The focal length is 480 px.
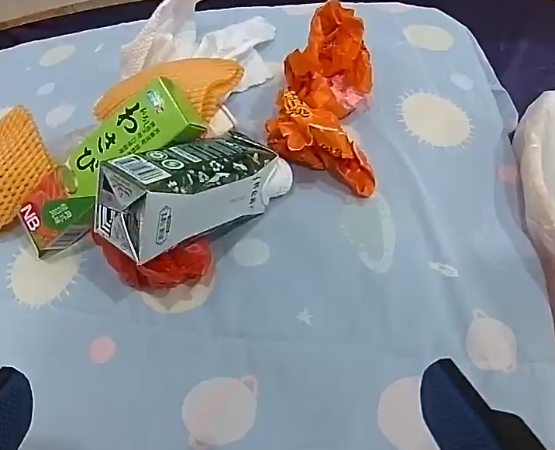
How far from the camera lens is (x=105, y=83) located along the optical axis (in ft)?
1.55

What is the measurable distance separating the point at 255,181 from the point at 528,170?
0.19 m

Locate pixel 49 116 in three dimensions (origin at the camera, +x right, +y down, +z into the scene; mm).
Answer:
(-236, -115, 450)

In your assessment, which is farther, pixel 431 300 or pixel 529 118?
pixel 529 118

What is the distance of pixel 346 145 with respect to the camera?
0.32 metres

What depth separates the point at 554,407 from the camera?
0.23 m

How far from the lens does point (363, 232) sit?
315 millimetres

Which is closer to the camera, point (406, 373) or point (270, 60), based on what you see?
point (406, 373)

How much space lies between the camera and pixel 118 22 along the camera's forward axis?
1.966ft

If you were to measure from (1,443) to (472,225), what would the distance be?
0.992ft

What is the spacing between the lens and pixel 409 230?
0.31 metres

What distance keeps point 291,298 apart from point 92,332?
130 millimetres

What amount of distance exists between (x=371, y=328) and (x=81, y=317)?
0.613 ft

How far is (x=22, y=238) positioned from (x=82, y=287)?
85mm

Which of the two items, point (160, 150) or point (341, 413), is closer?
point (341, 413)

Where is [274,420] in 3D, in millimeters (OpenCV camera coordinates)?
(0, 106, 243)

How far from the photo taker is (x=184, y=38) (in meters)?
0.44

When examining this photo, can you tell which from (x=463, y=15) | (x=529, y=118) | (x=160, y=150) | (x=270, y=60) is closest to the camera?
(x=160, y=150)

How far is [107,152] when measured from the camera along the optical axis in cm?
28.8

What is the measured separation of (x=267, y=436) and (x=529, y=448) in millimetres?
188

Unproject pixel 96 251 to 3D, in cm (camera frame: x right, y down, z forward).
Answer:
(-13.1, 1.9, 32.8)

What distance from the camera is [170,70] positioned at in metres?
0.32

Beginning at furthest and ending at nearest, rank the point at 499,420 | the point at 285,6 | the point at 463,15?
1. the point at 463,15
2. the point at 285,6
3. the point at 499,420
